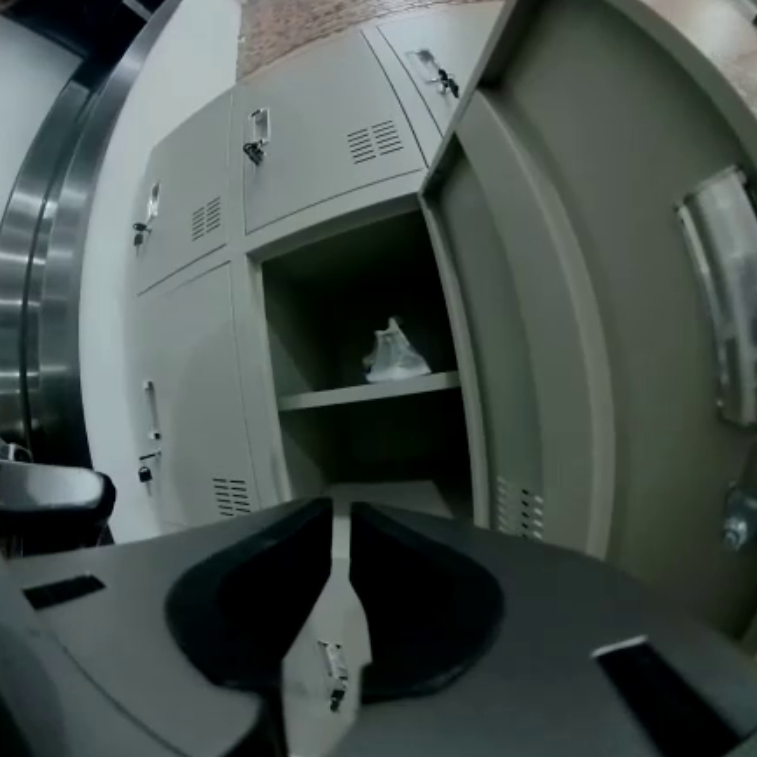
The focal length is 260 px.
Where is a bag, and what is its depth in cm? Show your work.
Position in the image: (397, 350)
Opposite edges: (365, 375), (412, 344)
Span in the image = √((412 − 365)² + (375 − 344)²) = 56 px
Real span ≈ 7.9 cm
Distance = focal length × real span ÷ span in the image = 260 × 7.9 ÷ 56 = 36.7 cm
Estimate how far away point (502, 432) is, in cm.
22.1
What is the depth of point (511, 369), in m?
0.195
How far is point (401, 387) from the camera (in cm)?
32.5
